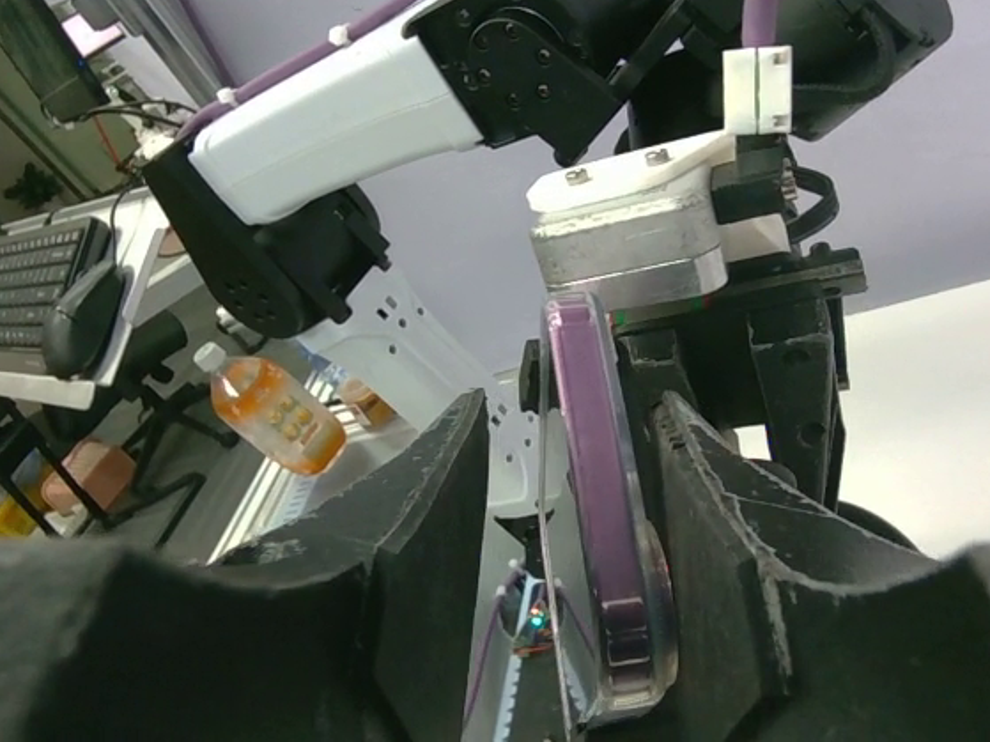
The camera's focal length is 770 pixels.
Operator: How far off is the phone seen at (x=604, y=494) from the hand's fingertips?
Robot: 2.6 centimetres
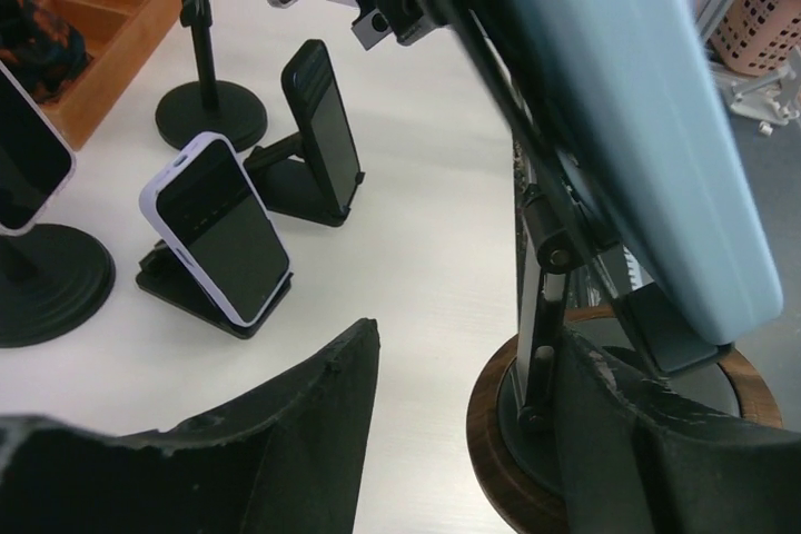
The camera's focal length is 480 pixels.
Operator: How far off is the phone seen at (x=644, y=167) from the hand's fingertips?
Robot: 10.2 centimetres
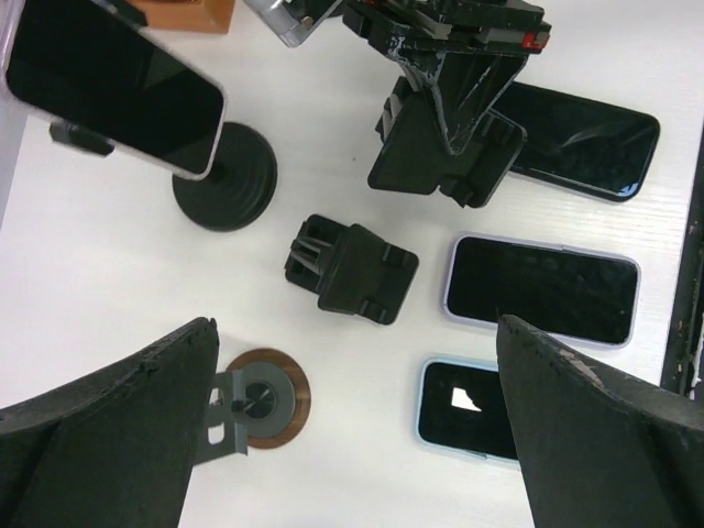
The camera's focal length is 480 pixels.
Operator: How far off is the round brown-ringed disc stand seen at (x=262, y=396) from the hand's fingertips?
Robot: 32.2 centimetres
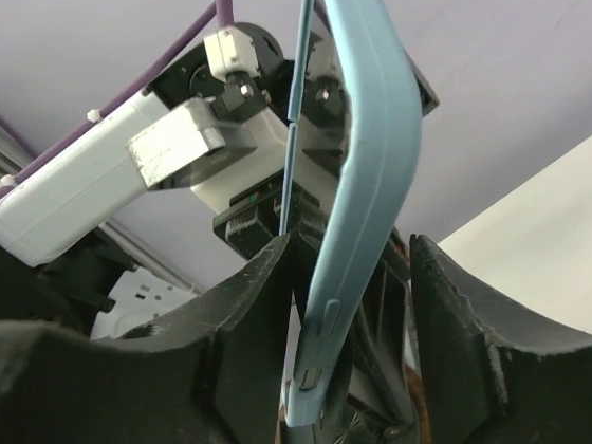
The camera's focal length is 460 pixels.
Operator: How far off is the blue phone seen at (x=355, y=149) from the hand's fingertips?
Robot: 7.6 centimetres
